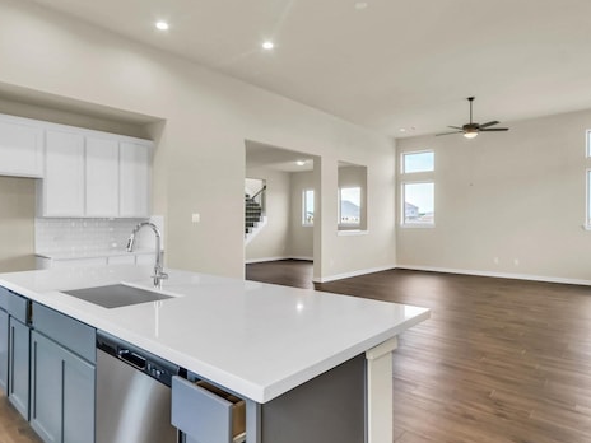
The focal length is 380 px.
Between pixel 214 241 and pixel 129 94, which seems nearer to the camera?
pixel 129 94

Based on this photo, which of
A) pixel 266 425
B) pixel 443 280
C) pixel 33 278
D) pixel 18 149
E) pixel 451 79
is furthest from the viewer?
pixel 443 280

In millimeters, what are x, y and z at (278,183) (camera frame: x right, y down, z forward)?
(-576, -1200, 12281)

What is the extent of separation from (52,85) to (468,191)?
27.5 ft

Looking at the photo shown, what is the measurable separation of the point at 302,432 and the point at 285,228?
1144cm

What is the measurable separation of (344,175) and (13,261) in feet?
30.3

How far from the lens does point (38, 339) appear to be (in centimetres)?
195

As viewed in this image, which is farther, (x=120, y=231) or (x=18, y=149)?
(x=120, y=231)

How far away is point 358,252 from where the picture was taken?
879 centimetres

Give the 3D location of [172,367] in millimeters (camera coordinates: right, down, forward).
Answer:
(-397, 468, 1212)

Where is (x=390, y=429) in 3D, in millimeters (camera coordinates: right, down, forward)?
(376, 835, 1566)

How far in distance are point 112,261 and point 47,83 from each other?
6.85 ft

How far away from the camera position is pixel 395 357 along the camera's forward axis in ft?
11.9

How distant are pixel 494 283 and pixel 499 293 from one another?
1.17 metres

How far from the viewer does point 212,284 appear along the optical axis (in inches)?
90.7

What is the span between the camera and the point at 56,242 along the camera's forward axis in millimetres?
4504

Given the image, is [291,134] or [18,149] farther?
[291,134]

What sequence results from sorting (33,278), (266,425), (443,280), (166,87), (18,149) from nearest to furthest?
(266,425) → (33,278) → (18,149) → (166,87) → (443,280)

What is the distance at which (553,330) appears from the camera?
181 inches

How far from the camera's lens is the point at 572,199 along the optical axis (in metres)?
7.94

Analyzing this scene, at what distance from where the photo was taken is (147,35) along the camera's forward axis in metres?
4.41

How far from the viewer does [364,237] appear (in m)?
9.01

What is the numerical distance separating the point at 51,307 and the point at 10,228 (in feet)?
10.2
